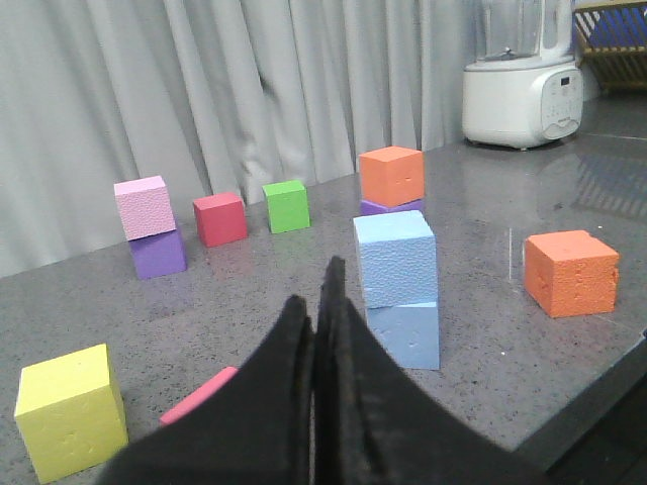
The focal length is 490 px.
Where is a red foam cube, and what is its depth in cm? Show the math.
Position in the image: (218, 212)
Endpoints: (215, 194), (225, 242)
Span in the image = √((225 − 215)² + (242 − 194)²) = 49 px
Real span ≈ 7.7 cm
Depth = focal length × real span ÷ span in the image = 490 × 7.7 ÷ 49 = 77.0 cm
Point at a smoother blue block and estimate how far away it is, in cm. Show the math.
Position in the image: (396, 243)
Endpoints: (392, 213), (403, 304)
Span in the image = √((403 − 392)² + (304 − 213)²) = 92 px
Real span ≈ 8.0 cm
Depth = focal length × real span ÷ span in the image = 490 × 8.0 ÷ 92 = 42.6 cm
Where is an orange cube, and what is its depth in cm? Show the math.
Position in the image: (571, 272)
Endpoints: (572, 230), (572, 315)
Span in the image = 315 − 230 = 85 px
Real span ≈ 8.6 cm
Depth = focal length × real span ÷ span in the image = 490 × 8.6 ÷ 85 = 49.6 cm
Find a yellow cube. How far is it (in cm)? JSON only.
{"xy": [71, 418], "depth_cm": 34.6}
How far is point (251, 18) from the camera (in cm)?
84.7
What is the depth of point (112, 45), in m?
0.707
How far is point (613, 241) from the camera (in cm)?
60.2
